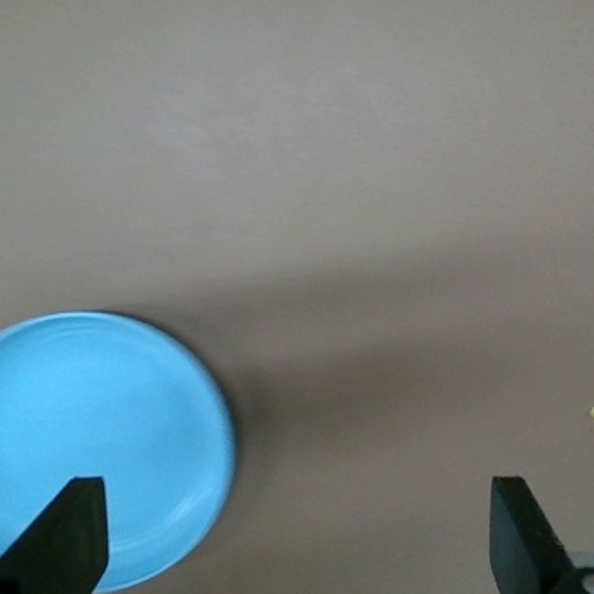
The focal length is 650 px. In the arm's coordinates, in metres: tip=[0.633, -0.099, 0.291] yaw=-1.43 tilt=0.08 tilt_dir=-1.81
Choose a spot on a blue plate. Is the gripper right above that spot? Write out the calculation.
Blue plate: at (69, 396)
Where the gripper would land: (295, 282)
Offset right in the image ≈ -0.159 m
Offset up in the image ≈ -0.074 m
Image right, in the arm's axes = (cos(yaw), sin(yaw)) = (cos(-1.43), sin(-1.43)) = (0.140, -0.990)
Image up, in the arm's axes = (-sin(yaw), cos(yaw)) = (0.990, 0.140)
Move = offset right × image right + offset up × image up = -0.159 × (0.140, -0.990) + (-0.074) × (0.990, 0.140) = (-0.096, 0.147) m
New position = tip + move = (0.633, -0.099) + (-0.096, 0.147) = (0.537, 0.048) m
Length of the move = √((-0.096)² + 0.147²) = 0.176 m
Lined up (within 0.02 m)? 0.176 ≥ 0.02, so no
